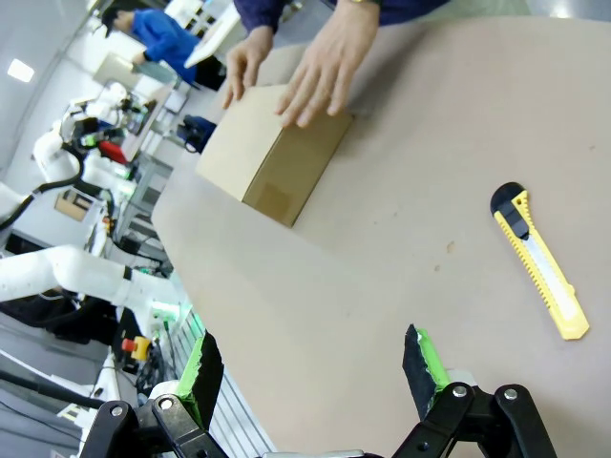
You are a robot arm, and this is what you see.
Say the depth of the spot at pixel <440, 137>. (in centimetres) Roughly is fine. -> Around 35 centimetres.
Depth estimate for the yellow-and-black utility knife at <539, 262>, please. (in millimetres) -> Around 229 millimetres.
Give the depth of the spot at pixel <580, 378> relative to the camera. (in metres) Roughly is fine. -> Around 0.18 metres.
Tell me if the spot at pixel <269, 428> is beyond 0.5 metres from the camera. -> No.
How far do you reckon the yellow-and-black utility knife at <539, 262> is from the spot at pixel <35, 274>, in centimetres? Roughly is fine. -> Around 96 centimetres.
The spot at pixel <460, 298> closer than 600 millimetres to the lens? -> Yes.
